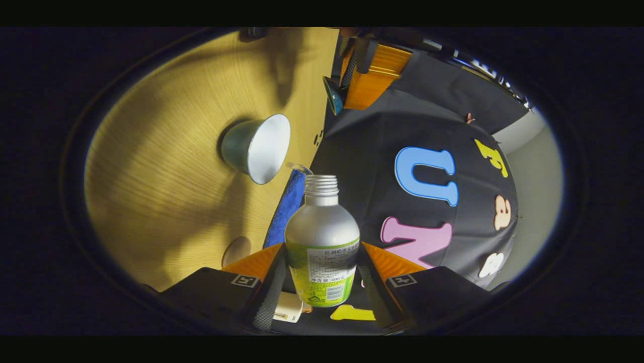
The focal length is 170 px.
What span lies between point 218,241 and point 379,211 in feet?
1.550

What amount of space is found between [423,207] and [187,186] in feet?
1.951

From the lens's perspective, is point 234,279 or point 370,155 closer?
point 234,279

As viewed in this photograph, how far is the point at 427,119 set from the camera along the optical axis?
0.558 m

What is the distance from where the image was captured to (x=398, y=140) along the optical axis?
1.841 feet

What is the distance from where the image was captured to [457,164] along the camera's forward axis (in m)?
0.479

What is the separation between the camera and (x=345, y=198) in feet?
1.822

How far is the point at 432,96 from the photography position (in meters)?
0.422

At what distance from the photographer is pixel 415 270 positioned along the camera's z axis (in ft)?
0.266

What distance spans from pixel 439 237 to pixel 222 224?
1.952ft

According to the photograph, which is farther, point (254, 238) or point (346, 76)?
point (254, 238)

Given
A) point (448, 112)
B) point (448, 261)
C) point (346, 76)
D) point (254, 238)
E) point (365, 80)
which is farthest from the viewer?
point (448, 112)

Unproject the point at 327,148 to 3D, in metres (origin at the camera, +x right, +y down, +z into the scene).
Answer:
(0.018, -0.180, 0.658)

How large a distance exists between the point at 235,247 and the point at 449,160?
0.731 metres

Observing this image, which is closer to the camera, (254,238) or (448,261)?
(254,238)

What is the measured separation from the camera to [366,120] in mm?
615

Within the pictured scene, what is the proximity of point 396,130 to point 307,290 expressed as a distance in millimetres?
657

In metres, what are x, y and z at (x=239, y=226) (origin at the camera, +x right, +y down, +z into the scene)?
(-0.123, 0.066, 0.203)

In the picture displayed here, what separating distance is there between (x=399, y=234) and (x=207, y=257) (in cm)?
50.7

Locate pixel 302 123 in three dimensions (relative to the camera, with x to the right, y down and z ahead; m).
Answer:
(-0.048, -0.159, 0.333)

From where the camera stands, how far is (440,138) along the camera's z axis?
51.7 centimetres

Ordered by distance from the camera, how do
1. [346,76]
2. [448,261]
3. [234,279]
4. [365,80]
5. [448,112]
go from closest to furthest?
[234,279] → [365,80] → [346,76] → [448,261] → [448,112]

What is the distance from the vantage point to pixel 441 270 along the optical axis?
0.225 ft
